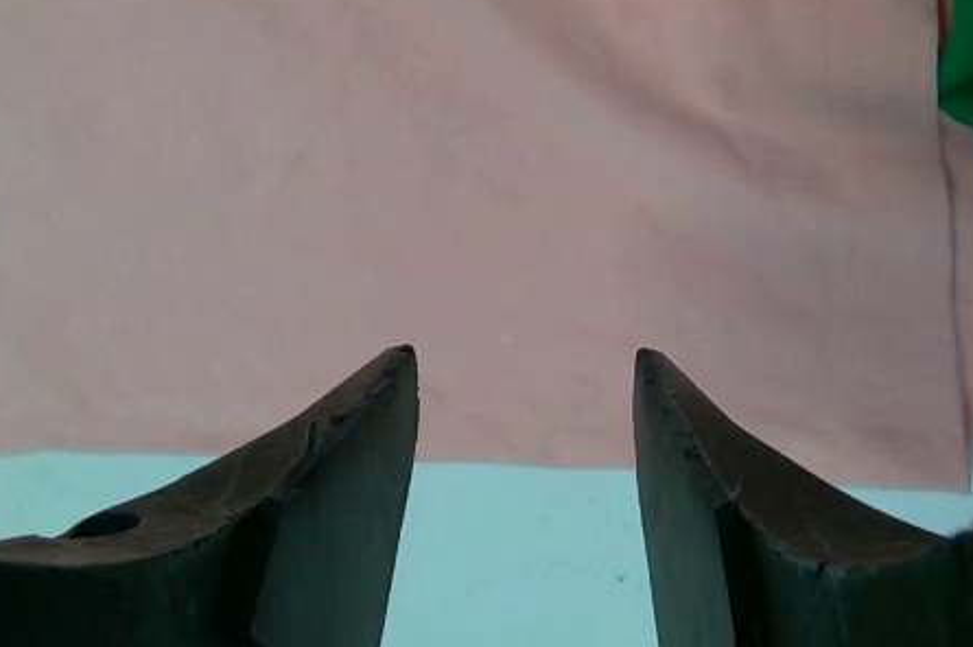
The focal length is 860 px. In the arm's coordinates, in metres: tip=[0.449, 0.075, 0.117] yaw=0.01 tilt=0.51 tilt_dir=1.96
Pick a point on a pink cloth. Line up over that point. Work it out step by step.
Pink cloth: pixel (241, 84)
Where the gripper would land: (610, 186)
Gap right in the picture ≈ -0.108 m
Gap up in the picture ≈ 0.025 m
Picture right, in the arm's axes = (cos(yaw), sin(yaw)) = (cos(0.01), sin(0.01)) = (1.000, 0.010)
Picture up, in the arm's axes = (-sin(yaw), cos(yaw)) = (-0.010, 1.000)
Move = gap right * picture right + gap up * picture up = -0.108 * (1.000, 0.010) + 0.025 * (-0.010, 1.000) = (-0.108, 0.024) m
Target = tip + move = (0.449, 0.075) + (-0.108, 0.024) = (0.341, 0.099) m
Distance to move = sqrt((-0.108)^2 + 0.024^2) = 0.111 m
Already lined up (within 0.02 m)? 0.111 >= 0.02, so no
